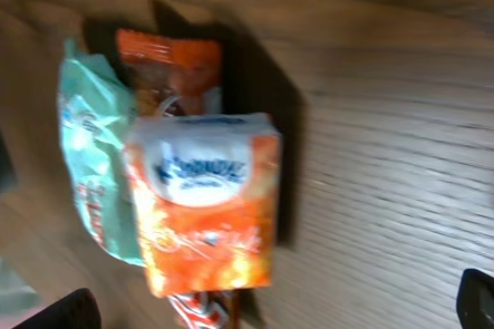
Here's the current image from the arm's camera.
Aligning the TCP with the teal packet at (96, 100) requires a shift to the left.
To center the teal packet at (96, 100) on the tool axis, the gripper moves 7 centimeters left and 4 centimeters up.
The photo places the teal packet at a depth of 15 centimeters.
